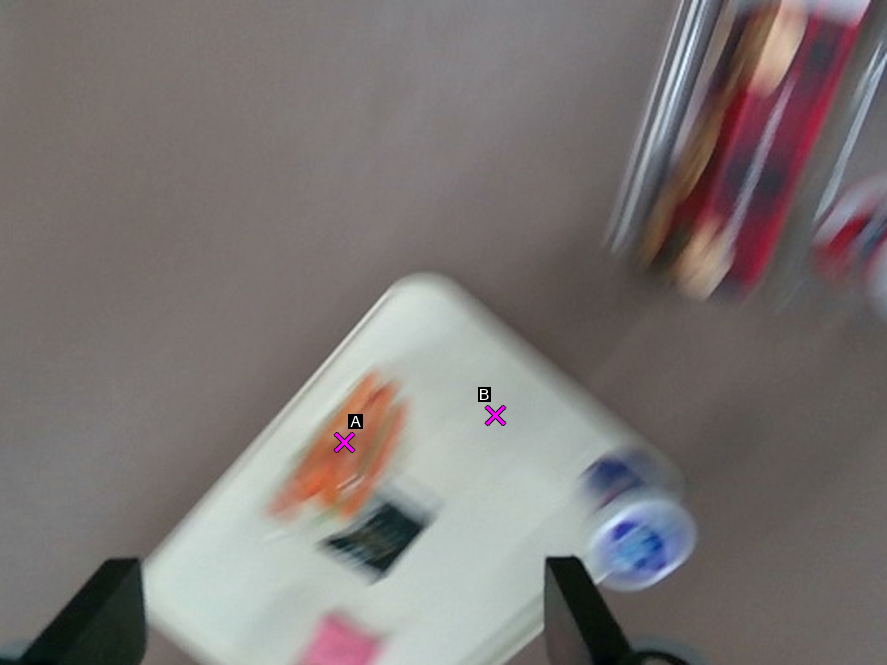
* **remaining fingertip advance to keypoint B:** 0.356 m
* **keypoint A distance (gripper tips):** 0.380 m
